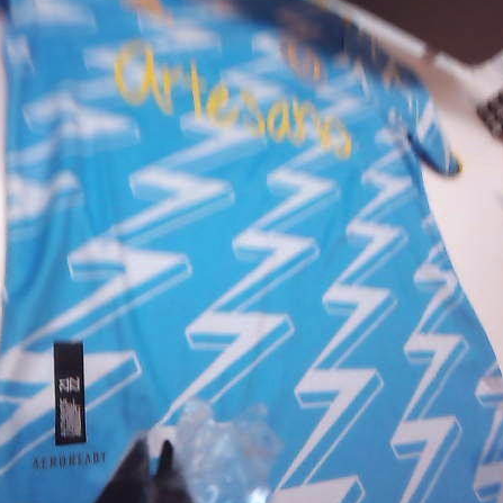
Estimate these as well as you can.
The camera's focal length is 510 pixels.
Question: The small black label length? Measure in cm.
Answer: 5.3

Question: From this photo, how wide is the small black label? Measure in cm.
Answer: 1.6

